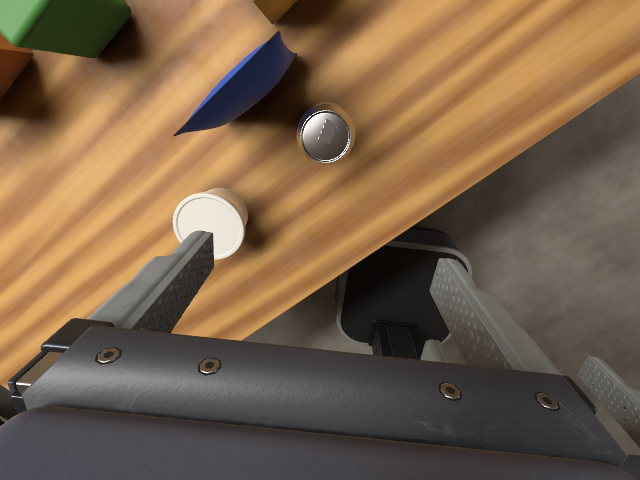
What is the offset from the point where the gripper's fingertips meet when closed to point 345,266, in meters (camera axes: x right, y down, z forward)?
(0.043, 0.035, 0.411)

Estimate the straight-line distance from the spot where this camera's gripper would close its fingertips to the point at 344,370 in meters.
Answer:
0.095

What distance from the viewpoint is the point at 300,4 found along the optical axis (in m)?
0.420

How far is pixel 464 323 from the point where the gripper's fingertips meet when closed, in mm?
69

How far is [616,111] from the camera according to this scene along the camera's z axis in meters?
1.187

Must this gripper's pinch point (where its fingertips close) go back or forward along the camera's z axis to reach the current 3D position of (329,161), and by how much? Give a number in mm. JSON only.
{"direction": "forward", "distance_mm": 209}

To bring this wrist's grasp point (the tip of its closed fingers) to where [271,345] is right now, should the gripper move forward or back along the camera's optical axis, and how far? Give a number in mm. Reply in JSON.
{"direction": "back", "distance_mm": 89}

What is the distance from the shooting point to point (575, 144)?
1.238m

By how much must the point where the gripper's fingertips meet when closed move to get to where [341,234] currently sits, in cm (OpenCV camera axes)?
(3.4, -2.1, 38.6)

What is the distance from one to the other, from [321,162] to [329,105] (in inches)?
2.44

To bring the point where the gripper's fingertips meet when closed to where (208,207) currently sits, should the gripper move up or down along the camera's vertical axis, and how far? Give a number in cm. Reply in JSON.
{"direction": "up", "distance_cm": 5.8}

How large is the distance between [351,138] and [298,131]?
6.1cm

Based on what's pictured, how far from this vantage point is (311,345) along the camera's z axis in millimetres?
1677

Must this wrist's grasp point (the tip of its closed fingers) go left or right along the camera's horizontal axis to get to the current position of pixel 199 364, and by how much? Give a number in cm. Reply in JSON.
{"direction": "left", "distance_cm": 2.7}

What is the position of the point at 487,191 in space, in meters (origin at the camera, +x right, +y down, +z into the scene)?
(0.680, -0.197, 1.321)

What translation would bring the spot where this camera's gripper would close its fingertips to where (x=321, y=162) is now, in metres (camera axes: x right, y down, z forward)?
(-0.001, -0.100, 0.209)

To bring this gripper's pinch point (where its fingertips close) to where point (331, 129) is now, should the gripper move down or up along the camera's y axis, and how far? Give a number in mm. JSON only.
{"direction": "up", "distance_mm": 133}

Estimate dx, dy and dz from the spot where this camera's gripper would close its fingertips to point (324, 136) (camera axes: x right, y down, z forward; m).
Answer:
(0.003, -0.127, 0.199)

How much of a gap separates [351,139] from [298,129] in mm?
61

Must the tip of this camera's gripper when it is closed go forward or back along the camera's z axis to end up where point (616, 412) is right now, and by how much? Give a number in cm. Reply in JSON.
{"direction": "forward", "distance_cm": 5.2}
